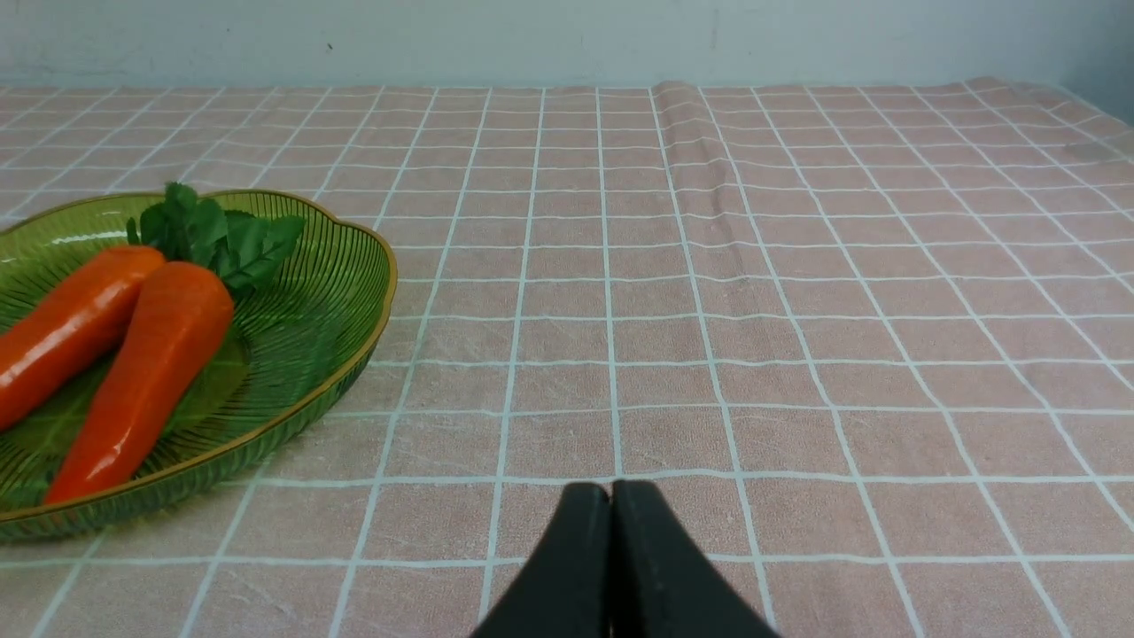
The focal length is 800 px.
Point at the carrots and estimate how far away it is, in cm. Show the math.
Pixel: (66, 328)
Edge pixels: (45, 297), (94, 360)
Span in the image = √((94 - 45)² + (360 - 297)²) = 80 px
Physical span ≈ 3.3 cm
Distance from the camera = focal length × physical span / span in the image = 800 × 3.3 / 80 = 33.0 cm
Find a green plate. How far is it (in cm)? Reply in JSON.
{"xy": [337, 300], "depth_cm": 40.0}
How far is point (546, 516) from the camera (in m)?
0.29
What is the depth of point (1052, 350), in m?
0.39
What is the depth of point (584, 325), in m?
0.40
